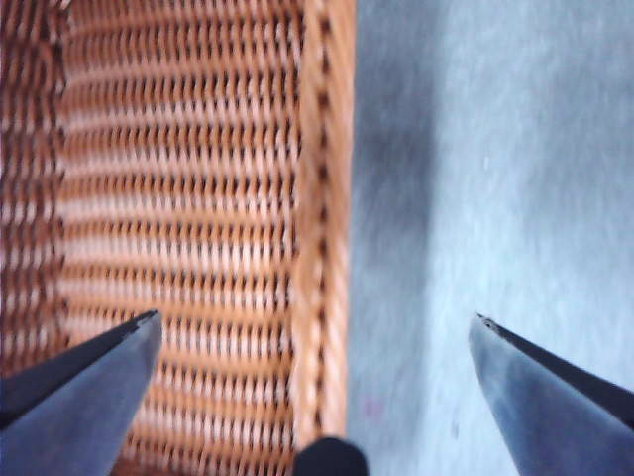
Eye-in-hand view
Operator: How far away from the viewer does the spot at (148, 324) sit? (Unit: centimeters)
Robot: Approximately 9.3 cm.
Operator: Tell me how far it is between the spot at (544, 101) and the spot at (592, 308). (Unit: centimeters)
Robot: My estimate is 8.1 cm.
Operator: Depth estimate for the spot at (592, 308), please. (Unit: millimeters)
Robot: Close to 172 mm.
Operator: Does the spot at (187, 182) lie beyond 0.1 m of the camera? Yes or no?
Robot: yes
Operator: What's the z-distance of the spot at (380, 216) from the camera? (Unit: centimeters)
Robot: Close to 19.0 cm.
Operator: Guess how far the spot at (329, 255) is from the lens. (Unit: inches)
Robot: About 5.7 in.
